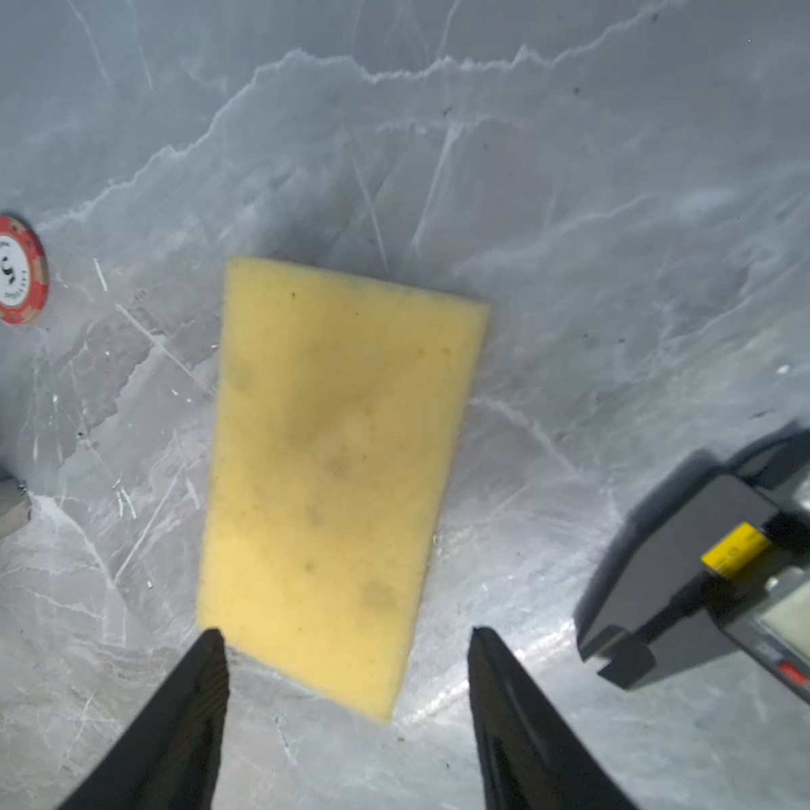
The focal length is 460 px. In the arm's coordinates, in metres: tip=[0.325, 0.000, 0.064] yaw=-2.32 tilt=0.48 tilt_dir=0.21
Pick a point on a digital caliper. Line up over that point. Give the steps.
Digital caliper: at (808, 616)
Where the gripper would land: (390, 562)
Offset right in the image ≈ 0.091 m
Offset up in the image ≈ 0.005 m, ignoring height (the point only appears below the landing spot because of the viewpoint)
Image right, in the arm's axes = (cos(yaw), sin(yaw)) = (cos(-2.32), sin(-2.32)) = (-0.681, -0.732)
Image up, in the arm's axes = (-sin(yaw), cos(yaw)) = (0.732, -0.681)
Move = offset right × image right + offset up × image up = 0.091 × (-0.681, -0.732) + 0.005 × (0.732, -0.681) = (-0.058, -0.070) m
Goal = tip + move = (0.325, 0.000) + (-0.058, -0.070) = (0.267, -0.070) m
Length of the move = √((-0.058)² + (-0.070)²) = 0.091 m
Already lined up (within 0.02 m)? 0.091 ≥ 0.02, so no
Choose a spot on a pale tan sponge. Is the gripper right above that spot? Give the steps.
Pale tan sponge: at (331, 476)
Where the gripper would land: (390, 562)
Offset right in the image ≈ -0.018 m
Offset up in the image ≈ 0.020 m
Image right, in the arm's axes = (cos(yaw), sin(yaw)) = (cos(-2.32), sin(-2.32)) = (-0.681, -0.732)
Image up, in the arm's axes = (-sin(yaw), cos(yaw)) = (0.732, -0.681)
Move = offset right × image right + offset up × image up = -0.018 × (-0.681, -0.732) + 0.020 × (0.732, -0.681) = (0.027, 0.000) m
Goal = tip + move = (0.325, 0.000) + (0.027, 0.000) = (0.352, 0.000) m
Length of the move = √(0.027² + 0.000²) = 0.027 m
Lined up (within 0.02 m)? 0.027 ≥ 0.02, so no
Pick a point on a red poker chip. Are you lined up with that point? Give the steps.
Red poker chip: at (10, 271)
Where the gripper would land: (390, 562)
Offset right in the image ≈ -0.163 m
Offset up in the image ≈ 0.077 m
Image right, in the arm's axes = (cos(yaw), sin(yaw)) = (cos(-2.32), sin(-2.32)) = (-0.681, -0.732)
Image up, in the arm's axes = (-sin(yaw), cos(yaw)) = (0.732, -0.681)
Move = offset right × image right + offset up × image up = -0.163 × (-0.681, -0.732) + 0.077 × (0.732, -0.681) = (0.167, 0.067) m
Goal = tip + move = (0.325, 0.000) + (0.167, 0.067) = (0.492, 0.067) m
Length of the move = √(0.167² + 0.067²) = 0.180 m
Lined up (within 0.02 m)? 0.180 ≥ 0.02, so no
